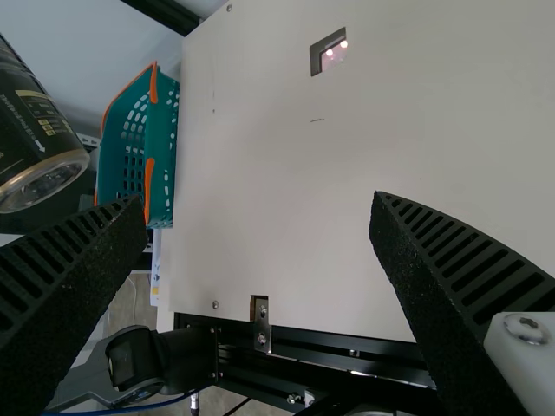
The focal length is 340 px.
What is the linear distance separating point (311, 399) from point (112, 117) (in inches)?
32.93

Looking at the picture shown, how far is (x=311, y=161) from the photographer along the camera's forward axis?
1.563 feet

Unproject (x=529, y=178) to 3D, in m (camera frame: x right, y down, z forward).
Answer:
(0.227, -0.027, 0.304)

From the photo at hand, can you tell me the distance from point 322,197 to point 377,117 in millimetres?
122

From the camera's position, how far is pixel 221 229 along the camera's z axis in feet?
1.953

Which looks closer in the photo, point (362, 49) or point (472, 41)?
point (472, 41)

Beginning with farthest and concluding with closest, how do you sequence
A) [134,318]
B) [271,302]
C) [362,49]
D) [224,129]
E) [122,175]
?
[134,318]
[122,175]
[224,129]
[271,302]
[362,49]

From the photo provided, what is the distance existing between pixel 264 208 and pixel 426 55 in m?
0.295

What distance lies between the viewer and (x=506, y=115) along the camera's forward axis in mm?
322

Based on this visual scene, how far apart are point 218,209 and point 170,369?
267 millimetres

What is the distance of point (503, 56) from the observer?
1.080ft

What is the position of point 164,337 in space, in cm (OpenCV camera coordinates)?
(-18.0, 20.6, 53.7)

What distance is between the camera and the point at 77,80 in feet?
3.268

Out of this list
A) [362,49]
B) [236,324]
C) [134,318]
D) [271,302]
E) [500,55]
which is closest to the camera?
[500,55]

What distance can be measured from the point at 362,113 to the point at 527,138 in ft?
0.596

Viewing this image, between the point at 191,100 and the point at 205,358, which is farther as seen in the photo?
the point at 191,100

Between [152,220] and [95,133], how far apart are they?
84.2cm

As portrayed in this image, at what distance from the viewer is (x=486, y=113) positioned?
33.4 cm

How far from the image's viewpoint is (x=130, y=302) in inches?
92.77

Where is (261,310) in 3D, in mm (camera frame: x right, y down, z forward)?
(-25, 153, 506)

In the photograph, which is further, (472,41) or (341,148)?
(341,148)

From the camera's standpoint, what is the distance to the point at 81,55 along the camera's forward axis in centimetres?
88.4

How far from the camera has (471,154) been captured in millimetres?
339
